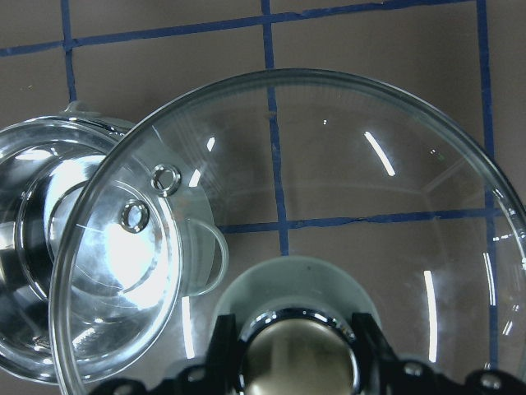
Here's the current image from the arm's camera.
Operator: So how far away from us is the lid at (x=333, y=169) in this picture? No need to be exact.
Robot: roughly 43 cm
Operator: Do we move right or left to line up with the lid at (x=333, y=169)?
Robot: right
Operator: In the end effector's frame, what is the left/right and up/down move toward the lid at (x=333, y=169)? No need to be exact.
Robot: right by 6 cm, then up by 6 cm
